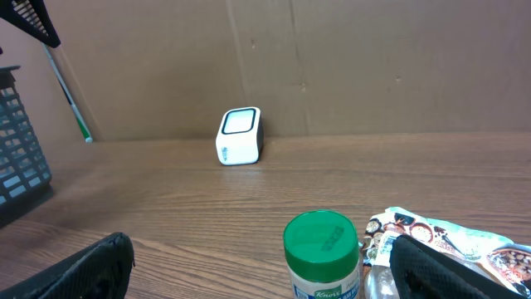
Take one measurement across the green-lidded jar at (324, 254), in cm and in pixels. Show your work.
True size ≈ 6.2 cm
Opposite edges: (284, 254), (358, 254)
Size in the image = 358 - 284 = 74 px
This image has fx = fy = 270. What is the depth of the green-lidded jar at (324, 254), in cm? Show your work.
Distance = focal length · true size / size in the image = 270 · 6.2 / 74 = 22.6 cm
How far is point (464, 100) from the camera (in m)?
0.491
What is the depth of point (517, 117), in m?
0.471
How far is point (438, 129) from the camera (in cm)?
52.7
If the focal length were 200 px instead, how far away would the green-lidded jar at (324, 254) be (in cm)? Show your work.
Distance = focal length · true size / size in the image = 200 · 6.2 / 74 = 16.8 cm
